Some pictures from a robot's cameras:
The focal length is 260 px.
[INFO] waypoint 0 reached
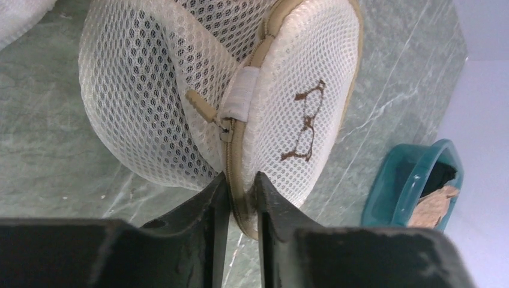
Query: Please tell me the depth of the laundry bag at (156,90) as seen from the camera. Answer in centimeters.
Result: 13.2
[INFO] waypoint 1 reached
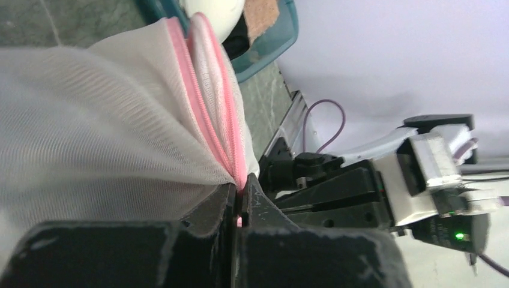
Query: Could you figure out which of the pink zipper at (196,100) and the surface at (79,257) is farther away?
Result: pink zipper at (196,100)
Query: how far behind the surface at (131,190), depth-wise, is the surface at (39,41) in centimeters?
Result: 12.1
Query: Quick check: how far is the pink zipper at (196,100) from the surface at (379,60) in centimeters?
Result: 57.4
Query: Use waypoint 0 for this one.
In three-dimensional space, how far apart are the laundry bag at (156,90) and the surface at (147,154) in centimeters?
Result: 3.9
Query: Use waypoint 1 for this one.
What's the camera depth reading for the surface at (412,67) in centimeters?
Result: 56.2
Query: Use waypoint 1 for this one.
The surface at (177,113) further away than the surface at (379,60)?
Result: No
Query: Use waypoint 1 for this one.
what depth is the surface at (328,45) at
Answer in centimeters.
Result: 60.7
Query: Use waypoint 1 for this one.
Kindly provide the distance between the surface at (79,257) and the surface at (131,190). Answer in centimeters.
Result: 10.4
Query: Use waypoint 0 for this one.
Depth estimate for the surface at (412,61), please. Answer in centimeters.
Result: 47.1
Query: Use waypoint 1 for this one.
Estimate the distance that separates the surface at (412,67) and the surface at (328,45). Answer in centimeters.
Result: 19.0
